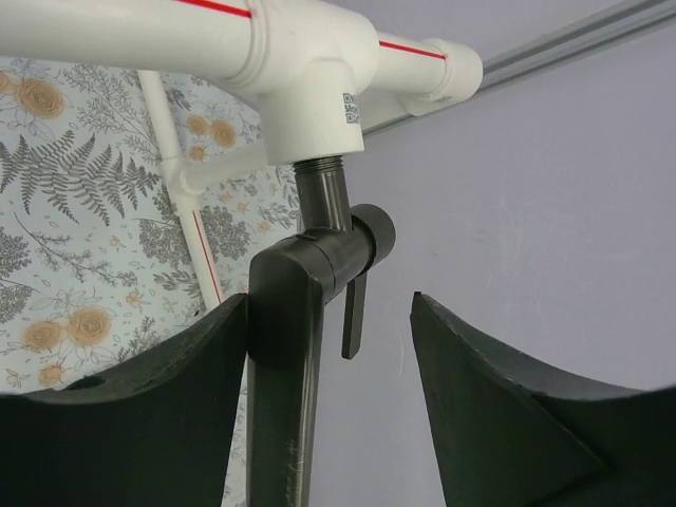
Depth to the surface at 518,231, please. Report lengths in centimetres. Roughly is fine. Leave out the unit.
49
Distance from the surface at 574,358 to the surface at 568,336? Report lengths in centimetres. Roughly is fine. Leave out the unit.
2
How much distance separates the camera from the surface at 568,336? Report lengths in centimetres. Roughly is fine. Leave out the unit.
44
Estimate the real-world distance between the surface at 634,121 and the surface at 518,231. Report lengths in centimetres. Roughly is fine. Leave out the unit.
16
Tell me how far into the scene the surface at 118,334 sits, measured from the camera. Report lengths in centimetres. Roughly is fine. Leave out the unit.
45
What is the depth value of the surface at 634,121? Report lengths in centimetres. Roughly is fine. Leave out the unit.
43
